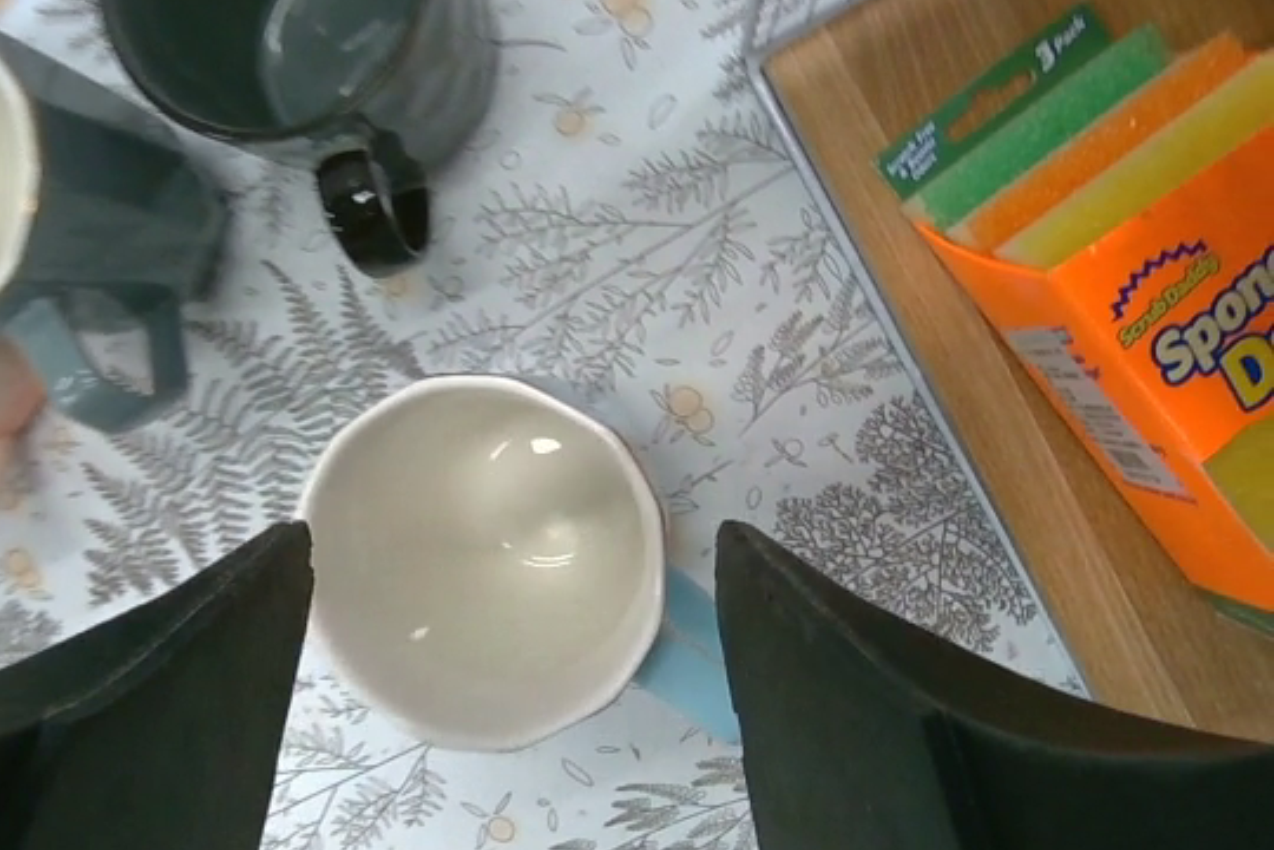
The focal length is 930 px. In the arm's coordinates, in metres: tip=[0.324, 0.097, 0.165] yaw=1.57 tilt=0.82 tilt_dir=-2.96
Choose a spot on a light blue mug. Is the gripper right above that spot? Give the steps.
Light blue mug: at (484, 558)
Where the gripper would land: (612, 453)
Error right in the picture ~ -0.040 m
Error up in the picture ~ -0.033 m
Picture right, in the arm's axes = (cos(yaw), sin(yaw)) = (cos(1.57), sin(1.57)) = (0.001, 1.000)
Picture up, in the arm's axes = (-sin(yaw), cos(yaw)) = (-1.000, 0.001)
Move = error right * picture right + error up * picture up = -0.040 * (0.001, 1.000) + (-0.033) * (-1.000, 0.001) = (0.033, -0.040) m
New position = tip + move = (0.324, 0.097) + (0.033, -0.040) = (0.357, 0.057) m
Distance to move = sqrt(0.033**2 + (-0.040)**2) = 0.052 m
Lined up (within 0.02 m)? 0.052 >= 0.02, so no
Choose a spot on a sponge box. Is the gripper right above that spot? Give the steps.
Sponge box: at (1157, 319)
Where the gripper would land: (612, 453)
Error right in the picture ~ 0.125 m
Error up in the picture ~ 0.038 m
Picture right, in the arm's axes = (cos(yaw), sin(yaw)) = (cos(1.57), sin(1.57)) = (0.001, 1.000)
Picture up, in the arm's axes = (-sin(yaw), cos(yaw)) = (-1.000, 0.001)
Move = error right * picture right + error up * picture up = 0.125 * (0.001, 1.000) + 0.038 * (-1.000, 0.001) = (-0.038, 0.125) m
New position = tip + move = (0.324, 0.097) + (-0.038, 0.125) = (0.286, 0.222) m
Distance to move = sqrt((-0.038)**2 + 0.125**2) = 0.131 m
Lined up (within 0.02 m)? 0.131 >= 0.02, so no
